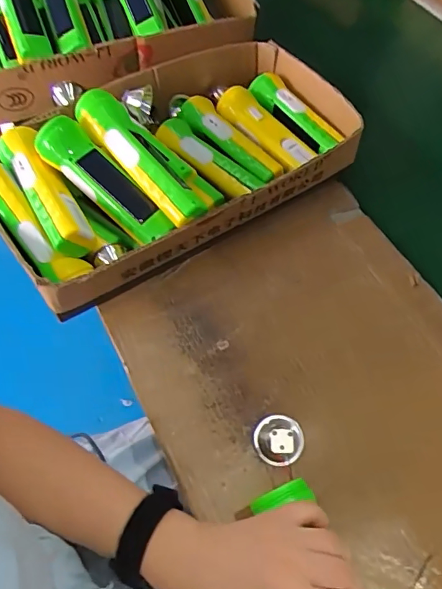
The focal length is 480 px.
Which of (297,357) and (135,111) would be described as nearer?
(297,357)

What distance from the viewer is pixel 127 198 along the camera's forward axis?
48.6 centimetres

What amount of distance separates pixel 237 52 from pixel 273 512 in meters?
0.552

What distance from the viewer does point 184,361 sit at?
0.482 meters

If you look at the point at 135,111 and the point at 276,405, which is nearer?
the point at 276,405

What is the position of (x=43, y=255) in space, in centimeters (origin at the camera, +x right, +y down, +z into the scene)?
(-17.6, -3.8, 47.1)

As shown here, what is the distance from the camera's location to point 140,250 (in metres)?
0.466

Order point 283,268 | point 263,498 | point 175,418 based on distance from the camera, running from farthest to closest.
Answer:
point 283,268, point 175,418, point 263,498

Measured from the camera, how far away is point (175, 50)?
648 mm

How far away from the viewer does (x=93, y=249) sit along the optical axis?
0.489 meters

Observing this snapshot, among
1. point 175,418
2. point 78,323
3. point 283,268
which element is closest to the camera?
point 175,418

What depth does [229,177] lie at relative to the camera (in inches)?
22.05

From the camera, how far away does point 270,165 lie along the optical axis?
56.1 cm

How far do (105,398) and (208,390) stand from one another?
131.5cm

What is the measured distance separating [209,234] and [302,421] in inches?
8.61

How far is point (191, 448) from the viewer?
43.6 cm

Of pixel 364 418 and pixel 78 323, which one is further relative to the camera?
pixel 78 323

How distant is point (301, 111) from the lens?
0.604 meters

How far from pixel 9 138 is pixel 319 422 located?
0.441 meters

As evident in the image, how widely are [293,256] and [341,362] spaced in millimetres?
136

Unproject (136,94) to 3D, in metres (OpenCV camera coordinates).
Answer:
(-0.096, -0.228, 0.539)

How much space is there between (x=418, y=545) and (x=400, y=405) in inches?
4.77

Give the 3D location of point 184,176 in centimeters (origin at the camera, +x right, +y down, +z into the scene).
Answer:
(-4.0, -12.8, 51.8)
